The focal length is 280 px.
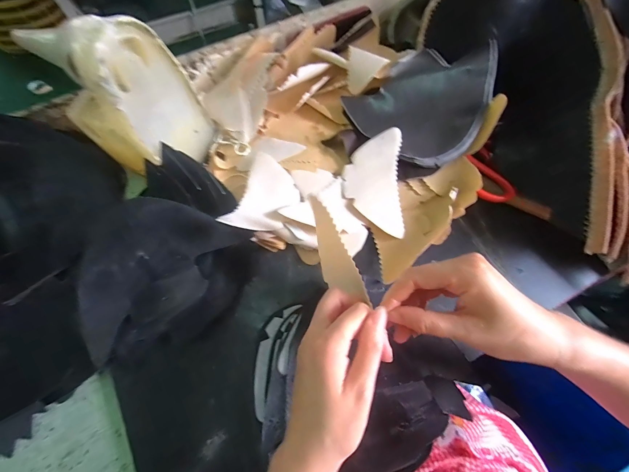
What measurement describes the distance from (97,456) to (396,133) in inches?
20.58

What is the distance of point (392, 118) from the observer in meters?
0.40

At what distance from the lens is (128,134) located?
1.021 feet

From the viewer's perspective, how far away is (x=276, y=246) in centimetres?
34.8

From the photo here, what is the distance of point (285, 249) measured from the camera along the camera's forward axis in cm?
35.9

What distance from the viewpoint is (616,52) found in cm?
31.5

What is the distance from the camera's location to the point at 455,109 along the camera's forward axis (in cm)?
37.2

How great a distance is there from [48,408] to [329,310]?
35.0cm

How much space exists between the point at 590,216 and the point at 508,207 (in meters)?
0.09

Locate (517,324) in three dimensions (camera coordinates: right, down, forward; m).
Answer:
(0.143, 0.063, 0.198)

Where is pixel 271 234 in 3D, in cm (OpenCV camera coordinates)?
(-5.4, -0.2, 35.7)

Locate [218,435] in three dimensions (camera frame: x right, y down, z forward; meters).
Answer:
(-0.102, 0.212, 0.297)

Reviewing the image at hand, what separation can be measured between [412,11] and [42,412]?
0.77m

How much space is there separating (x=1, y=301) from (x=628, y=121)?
0.77 m

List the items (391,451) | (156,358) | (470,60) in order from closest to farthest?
(391,451), (156,358), (470,60)

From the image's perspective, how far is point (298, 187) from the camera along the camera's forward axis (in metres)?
0.37

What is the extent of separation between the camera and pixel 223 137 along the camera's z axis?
1.418ft

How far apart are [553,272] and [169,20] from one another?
5.677 feet

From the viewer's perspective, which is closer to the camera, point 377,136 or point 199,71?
point 377,136

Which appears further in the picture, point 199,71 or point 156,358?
point 199,71

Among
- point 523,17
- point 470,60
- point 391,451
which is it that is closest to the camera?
point 391,451

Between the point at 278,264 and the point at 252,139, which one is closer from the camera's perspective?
the point at 278,264

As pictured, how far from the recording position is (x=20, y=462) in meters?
0.30
